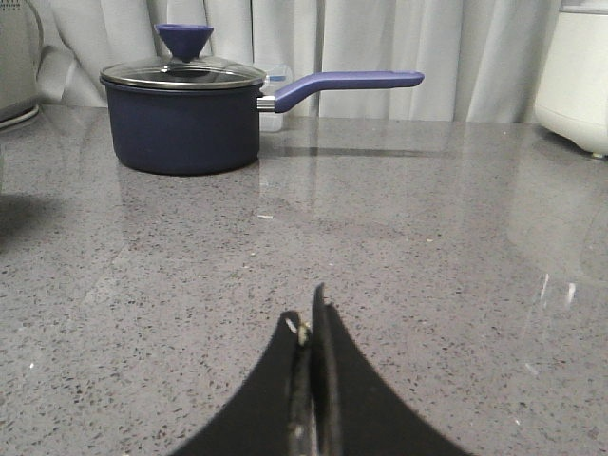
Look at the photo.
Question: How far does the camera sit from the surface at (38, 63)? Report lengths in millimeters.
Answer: 737 mm

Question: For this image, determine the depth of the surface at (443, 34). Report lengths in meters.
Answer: 0.663 m

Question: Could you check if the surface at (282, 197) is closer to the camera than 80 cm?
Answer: Yes

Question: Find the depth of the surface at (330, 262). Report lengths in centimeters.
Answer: 31.5 cm

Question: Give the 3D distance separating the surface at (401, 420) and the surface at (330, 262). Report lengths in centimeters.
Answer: 24.6 cm

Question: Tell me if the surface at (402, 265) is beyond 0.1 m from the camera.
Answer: Yes

